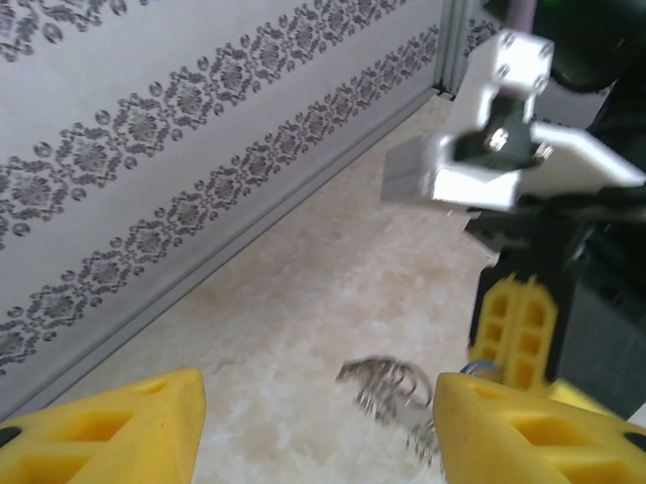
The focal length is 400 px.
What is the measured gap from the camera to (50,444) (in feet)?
0.200

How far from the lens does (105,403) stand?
0.074m

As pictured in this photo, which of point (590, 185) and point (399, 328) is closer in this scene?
point (590, 185)

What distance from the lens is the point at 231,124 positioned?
494 millimetres

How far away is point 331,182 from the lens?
62.8 centimetres

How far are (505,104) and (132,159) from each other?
0.394 m

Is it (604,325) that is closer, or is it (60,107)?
(604,325)

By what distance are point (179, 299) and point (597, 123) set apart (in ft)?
1.567

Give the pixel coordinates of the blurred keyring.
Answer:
(389,385)

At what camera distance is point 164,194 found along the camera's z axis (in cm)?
47.2

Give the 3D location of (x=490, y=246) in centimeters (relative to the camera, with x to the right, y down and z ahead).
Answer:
(9.0, 0.1, 20.6)

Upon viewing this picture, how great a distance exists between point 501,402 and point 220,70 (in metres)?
0.459

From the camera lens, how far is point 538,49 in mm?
123

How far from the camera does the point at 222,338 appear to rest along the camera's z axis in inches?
18.80

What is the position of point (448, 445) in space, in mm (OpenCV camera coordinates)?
(29, 43, 85)

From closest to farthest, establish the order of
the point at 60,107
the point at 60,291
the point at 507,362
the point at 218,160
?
the point at 507,362 < the point at 60,107 < the point at 60,291 < the point at 218,160

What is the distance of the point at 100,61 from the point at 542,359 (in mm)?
406

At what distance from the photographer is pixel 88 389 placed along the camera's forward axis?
45.5cm

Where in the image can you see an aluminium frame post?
(454, 45)
